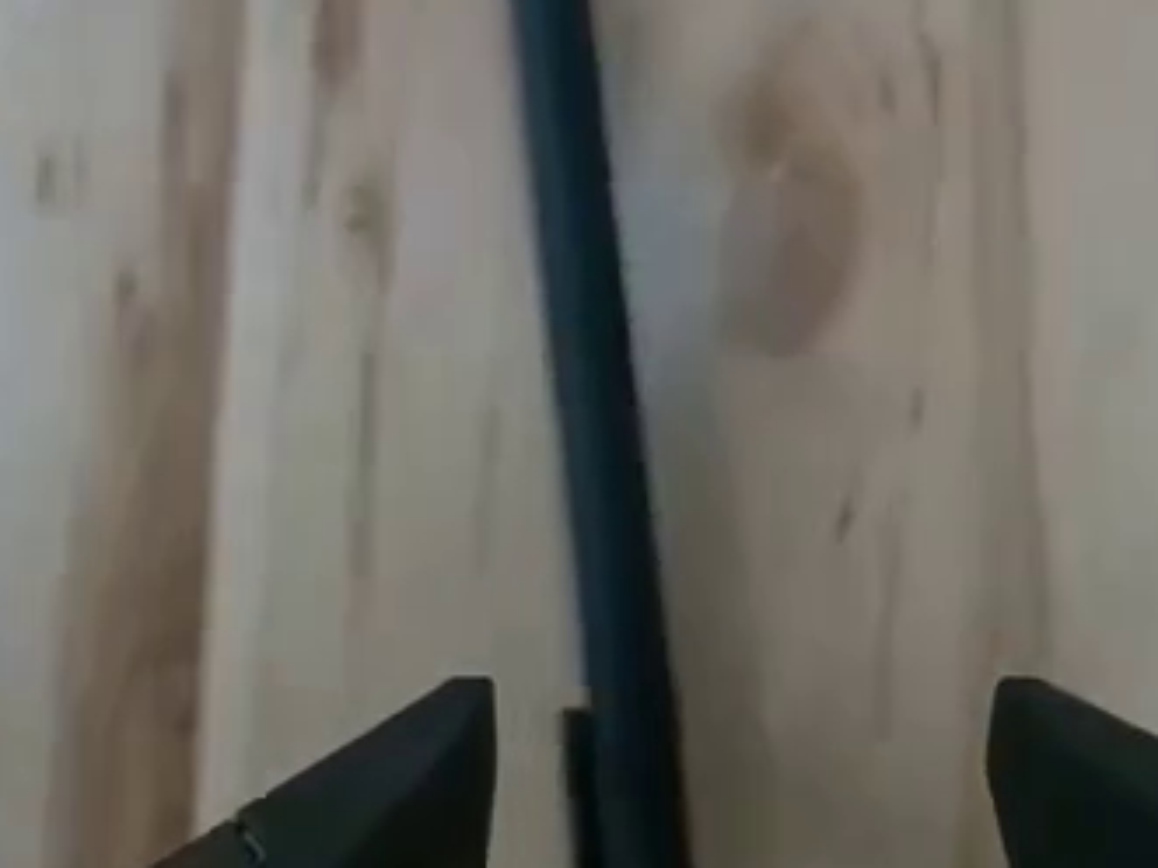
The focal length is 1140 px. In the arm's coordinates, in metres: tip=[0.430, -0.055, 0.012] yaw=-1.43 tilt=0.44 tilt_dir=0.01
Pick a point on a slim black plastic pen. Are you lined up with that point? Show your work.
Slim black plastic pen: pixel (599, 502)
Where the gripper would land: (736, 721)
Gap right in the picture: about -0.017 m
Gap up in the picture: about 0.025 m
Picture right, in the arm's axes = (cos(yaw), sin(yaw)) = (cos(-1.43), sin(-1.43)) = (0.140, -0.990)
Picture up, in the arm's axes = (-sin(yaw), cos(yaw)) = (0.990, 0.140)
Move = gap right * picture right + gap up * picture up = -0.017 * (0.140, -0.990) + 0.025 * (0.990, 0.140) = (0.022, 0.020) m
Goal = tip + move = (0.430, -0.055) + (0.022, 0.020) = (0.452, -0.035) m
Distance to move = sqrt(0.022^2 + 0.020^2) = 0.030 m
Lined up (within 0.02 m)? 0.030 >= 0.02, so no
